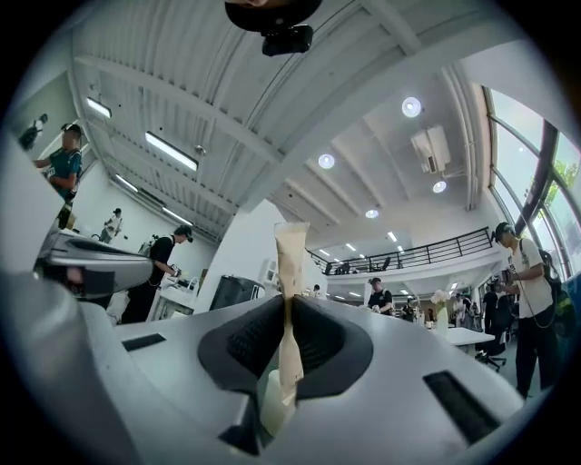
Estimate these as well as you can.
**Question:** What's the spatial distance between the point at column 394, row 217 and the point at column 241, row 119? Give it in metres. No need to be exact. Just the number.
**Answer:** 6.54

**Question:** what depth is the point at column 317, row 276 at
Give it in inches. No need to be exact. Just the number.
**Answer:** 194

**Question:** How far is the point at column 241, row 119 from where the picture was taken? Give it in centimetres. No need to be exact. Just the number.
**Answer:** 145

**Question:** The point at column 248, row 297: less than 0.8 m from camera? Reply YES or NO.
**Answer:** NO

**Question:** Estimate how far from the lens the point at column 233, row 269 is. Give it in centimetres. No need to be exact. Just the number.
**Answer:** 265

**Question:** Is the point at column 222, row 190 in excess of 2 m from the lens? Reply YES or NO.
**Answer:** YES

